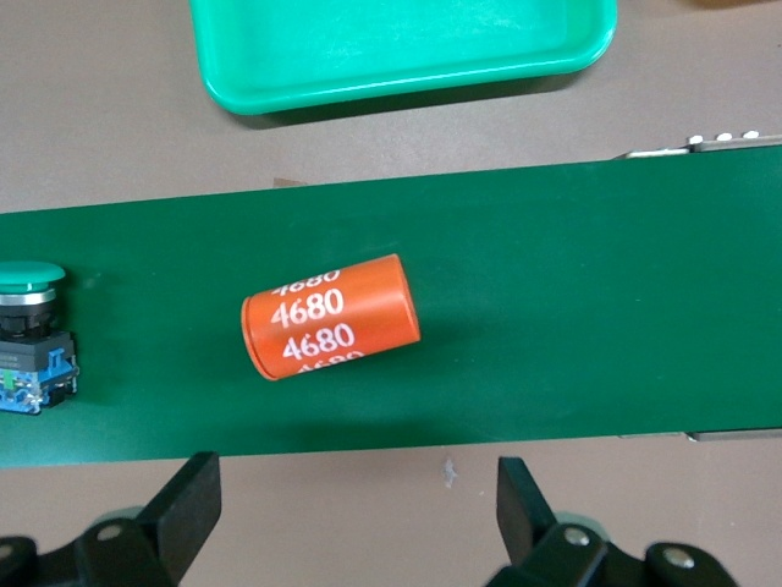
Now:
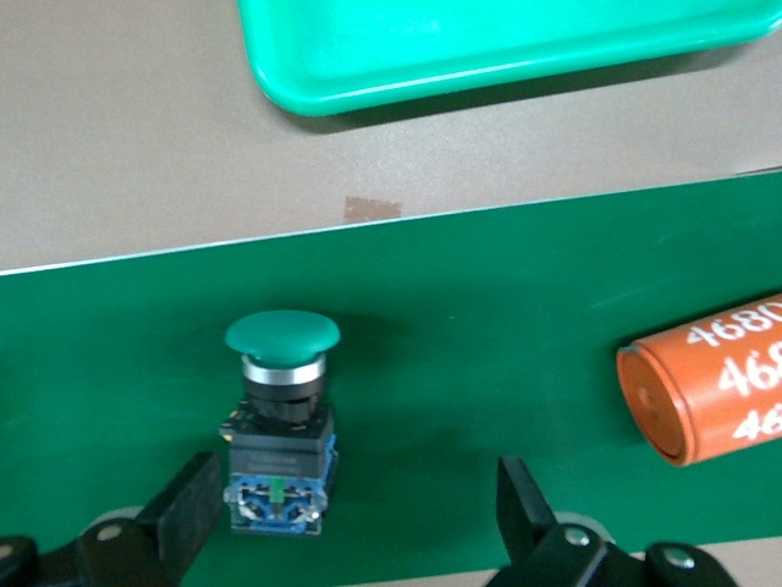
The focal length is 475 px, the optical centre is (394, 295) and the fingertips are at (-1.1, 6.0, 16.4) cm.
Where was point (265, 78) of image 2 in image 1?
[210, 86]
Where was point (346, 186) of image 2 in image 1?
[274, 169]
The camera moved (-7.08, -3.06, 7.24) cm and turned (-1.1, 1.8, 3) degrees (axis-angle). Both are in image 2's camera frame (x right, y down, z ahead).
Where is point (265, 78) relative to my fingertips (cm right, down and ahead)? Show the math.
Same point in image 1: (210, 86)
Lens distortion: small
Corrected for the turn = (210, 86) rotated by (1.1, -1.8, -3) degrees = (180, 83)
Shift in x = 180 - 265 = -85 px
Pixels from centre = 180 - 394 = -214 px
Depth = (focal length · move right - pixels from centre · move ahead) / shift = (475 · (-7.08) - (-214) · 7.24) / (-85) = (-3363 - (-1549.36)) / (-85) = -1813.64 / (-85) = 21.3 cm
Right of the camera = (x - centre x) · depth / focal length = (265 - 394) · 21.3 / 475 = -5.8 cm
Down from the camera = (y - centre y) · depth / focal length = (78 - 295) · 21.3 / 475 = -9.7 cm
From the fingertips = (right, down, depth) - fingertips = (-5.8, -9.7, 21.3) - (-1.1, 6.0, 16.4) = (-4.7, -15.7, 4.9) cm
Between the fingers? no
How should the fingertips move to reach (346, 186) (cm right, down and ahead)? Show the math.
Same point in image 1: (274, 169)
Lens distortion: small
Corrected for the turn = (274, 169) rotated by (1.1, -1.8, -3) degrees = (251, 165)
Shift in x = 251 - 346 = -95 px
Pixels from centre = 251 - 394 = -143 px
Depth = (focal length · move right - pixels from centre · move ahead) / shift = (475 · (-7.08) - (-143) · 7.24) / (-95) = (-3363 - (-1035.32)) / (-95) = -2327.68 / (-95) = 24.5 cm
Right of the camera = (x - centre x) · depth / focal length = (346 - 394) · 24.5 / 475 = -2.5 cm
Down from the camera = (y - centre y) · depth / focal length = (186 - 295) · 24.5 / 475 = -5.6 cm
From the fingertips = (right, down, depth) - fingertips = (-2.5, -5.6, 24.5) - (-1.1, 6.0, 16.4) = (-1.4, -11.6, 8.1) cm
Between the fingers? no
